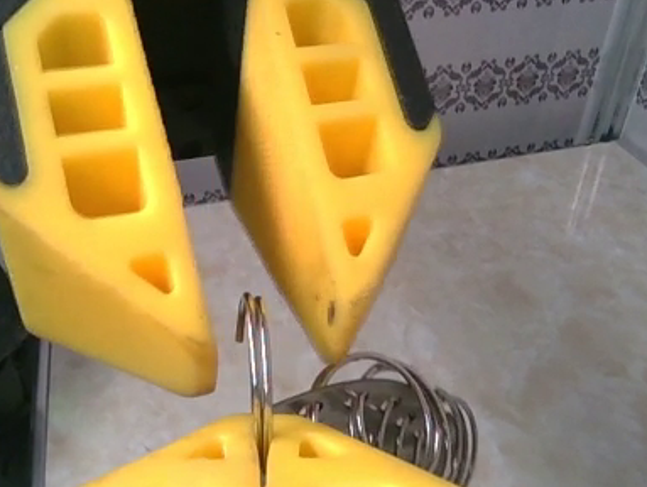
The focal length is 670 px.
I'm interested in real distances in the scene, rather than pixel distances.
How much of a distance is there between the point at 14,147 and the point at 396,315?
562mm

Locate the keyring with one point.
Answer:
(255, 371)

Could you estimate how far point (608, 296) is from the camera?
2.174 ft

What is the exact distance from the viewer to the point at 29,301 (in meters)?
0.096

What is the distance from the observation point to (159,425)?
1.731 ft

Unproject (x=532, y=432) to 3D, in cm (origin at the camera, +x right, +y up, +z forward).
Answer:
(16.1, -14.5, 54.0)

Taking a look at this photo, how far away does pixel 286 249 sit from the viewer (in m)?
0.114

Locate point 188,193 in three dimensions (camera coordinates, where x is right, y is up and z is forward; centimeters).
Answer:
(-17.0, 6.3, 82.2)

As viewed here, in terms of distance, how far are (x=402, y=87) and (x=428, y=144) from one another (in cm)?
1.1

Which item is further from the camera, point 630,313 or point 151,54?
point 630,313

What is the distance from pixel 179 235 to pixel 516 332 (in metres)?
0.570

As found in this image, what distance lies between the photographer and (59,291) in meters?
0.091

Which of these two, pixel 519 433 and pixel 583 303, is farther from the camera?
pixel 583 303

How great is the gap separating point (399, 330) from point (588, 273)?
212 millimetres

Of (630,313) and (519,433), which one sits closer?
(519,433)

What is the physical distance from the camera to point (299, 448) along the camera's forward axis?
8.3cm

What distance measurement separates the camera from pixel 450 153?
0.911 meters

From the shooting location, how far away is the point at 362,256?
9.9 centimetres
